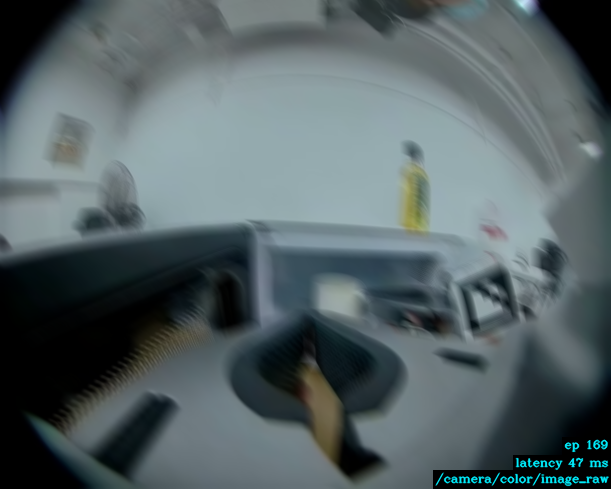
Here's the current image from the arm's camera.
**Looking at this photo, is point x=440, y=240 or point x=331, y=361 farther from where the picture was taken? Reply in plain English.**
The more distant is point x=440, y=240.

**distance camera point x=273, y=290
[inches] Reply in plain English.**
Roughly 14.2 inches.

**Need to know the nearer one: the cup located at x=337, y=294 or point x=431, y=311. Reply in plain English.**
That's point x=431, y=311.

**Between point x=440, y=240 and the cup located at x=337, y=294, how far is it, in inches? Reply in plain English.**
It comes to 7.3 inches.

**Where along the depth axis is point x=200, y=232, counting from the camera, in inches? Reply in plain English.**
3.0 inches, roughly.

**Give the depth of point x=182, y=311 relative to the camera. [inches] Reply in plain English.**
The depth is 2.8 inches.

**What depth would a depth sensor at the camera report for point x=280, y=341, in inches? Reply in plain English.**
That's 2.8 inches.

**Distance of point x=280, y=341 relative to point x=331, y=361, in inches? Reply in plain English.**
About 1.5 inches apart.

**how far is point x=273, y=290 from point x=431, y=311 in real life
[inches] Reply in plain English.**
Looks like 13.1 inches.

